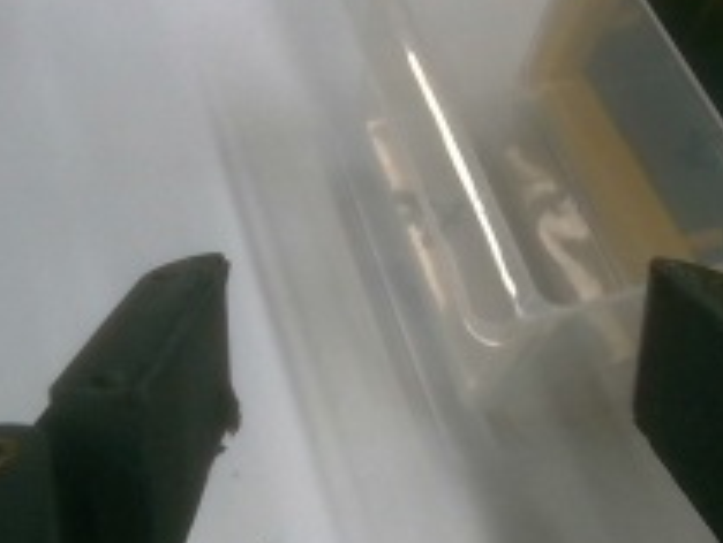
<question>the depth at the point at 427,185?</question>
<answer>0.181 m</answer>
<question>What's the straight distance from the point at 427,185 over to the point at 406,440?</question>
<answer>0.098 m</answer>
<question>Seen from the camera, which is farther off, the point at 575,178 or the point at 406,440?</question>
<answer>the point at 575,178</answer>
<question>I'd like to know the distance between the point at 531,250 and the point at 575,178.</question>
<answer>0.032 m</answer>
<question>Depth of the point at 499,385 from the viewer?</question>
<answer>0.221 m</answer>
